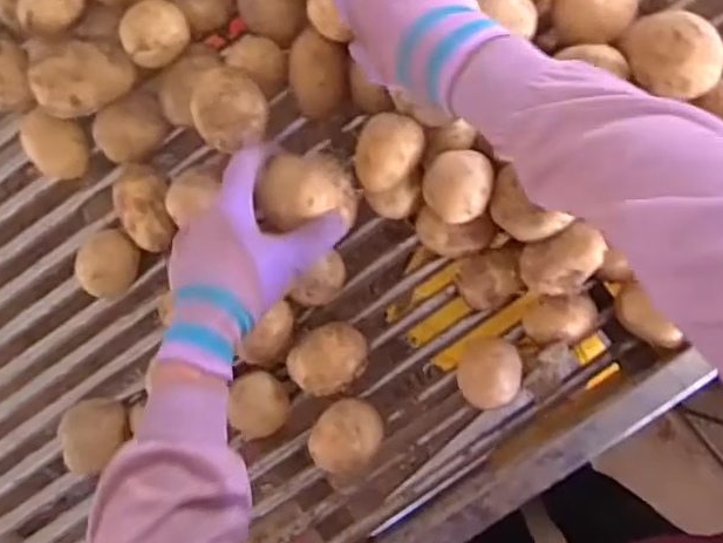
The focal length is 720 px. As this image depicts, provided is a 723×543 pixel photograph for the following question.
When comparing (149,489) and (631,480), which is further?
(631,480)

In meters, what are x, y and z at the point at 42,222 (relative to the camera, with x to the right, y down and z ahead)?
(-0.296, -0.046, 0.667)

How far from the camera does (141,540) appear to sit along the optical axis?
0.400 metres

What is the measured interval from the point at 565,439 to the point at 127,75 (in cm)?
46.1

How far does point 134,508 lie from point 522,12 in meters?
0.440

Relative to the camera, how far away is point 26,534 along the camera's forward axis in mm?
653

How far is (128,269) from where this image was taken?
622 mm

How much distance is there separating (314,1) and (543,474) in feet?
1.322

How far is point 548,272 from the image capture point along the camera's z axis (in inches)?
21.65

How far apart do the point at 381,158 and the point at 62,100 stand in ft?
0.896

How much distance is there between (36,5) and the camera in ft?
1.892

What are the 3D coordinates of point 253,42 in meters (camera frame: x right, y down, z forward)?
(-0.089, -0.189, 0.598)

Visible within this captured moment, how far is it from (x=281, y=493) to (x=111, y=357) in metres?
0.195

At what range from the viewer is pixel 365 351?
1.949 feet

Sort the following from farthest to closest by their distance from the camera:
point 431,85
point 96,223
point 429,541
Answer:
point 96,223 → point 429,541 → point 431,85

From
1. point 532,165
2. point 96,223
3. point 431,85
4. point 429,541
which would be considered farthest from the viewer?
point 96,223

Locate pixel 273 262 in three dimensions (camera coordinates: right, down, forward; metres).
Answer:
(-0.058, -0.006, 0.479)

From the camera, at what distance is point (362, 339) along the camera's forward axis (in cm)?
59.6

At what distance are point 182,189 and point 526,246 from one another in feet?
0.923

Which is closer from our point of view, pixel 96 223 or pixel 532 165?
pixel 532 165

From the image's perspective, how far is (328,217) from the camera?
0.510 metres

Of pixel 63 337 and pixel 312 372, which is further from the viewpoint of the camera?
pixel 63 337

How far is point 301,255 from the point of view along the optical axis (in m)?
0.492
